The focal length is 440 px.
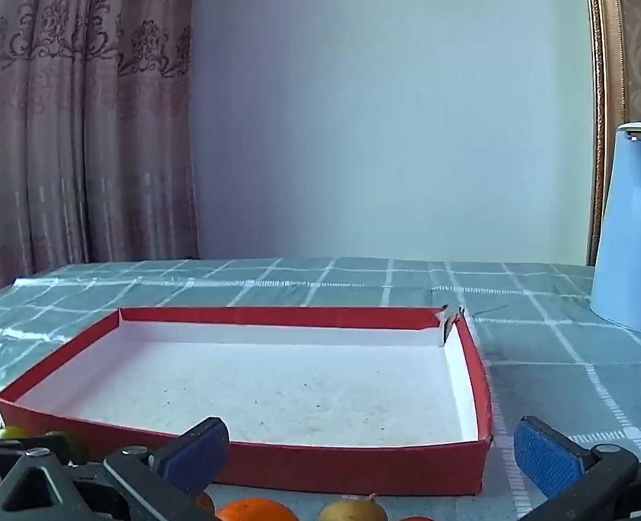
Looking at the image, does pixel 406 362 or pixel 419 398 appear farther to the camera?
pixel 406 362

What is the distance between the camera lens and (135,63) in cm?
122.7

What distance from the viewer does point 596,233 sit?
0.875 meters

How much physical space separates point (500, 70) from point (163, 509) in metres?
1.185

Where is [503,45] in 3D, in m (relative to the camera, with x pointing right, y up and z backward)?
(0.450, 0.573, -0.988)

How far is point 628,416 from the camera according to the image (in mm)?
238

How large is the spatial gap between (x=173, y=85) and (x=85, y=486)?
60.52 inches

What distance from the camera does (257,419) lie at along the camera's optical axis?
0.907ft

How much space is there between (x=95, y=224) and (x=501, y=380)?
45.04 inches

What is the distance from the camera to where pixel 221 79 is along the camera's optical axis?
1.359 m

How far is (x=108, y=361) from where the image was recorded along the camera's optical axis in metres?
0.369

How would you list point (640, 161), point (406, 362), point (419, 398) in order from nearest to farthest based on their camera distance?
point (419, 398), point (406, 362), point (640, 161)

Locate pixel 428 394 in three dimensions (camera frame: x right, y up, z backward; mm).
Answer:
(76, -94, -296)

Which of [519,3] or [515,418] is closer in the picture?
[515,418]

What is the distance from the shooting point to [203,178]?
1461mm

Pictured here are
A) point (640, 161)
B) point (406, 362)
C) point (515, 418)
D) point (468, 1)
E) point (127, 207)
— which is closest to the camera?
point (515, 418)

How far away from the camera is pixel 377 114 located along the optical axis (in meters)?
1.174

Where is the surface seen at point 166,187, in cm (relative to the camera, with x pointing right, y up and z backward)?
(-52.0, 25.3, -142.8)

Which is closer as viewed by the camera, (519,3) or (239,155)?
(519,3)

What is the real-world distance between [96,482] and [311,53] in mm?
1321

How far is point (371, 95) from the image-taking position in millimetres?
1171

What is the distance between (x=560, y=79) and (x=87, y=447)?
1171mm

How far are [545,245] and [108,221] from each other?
117.1 centimetres
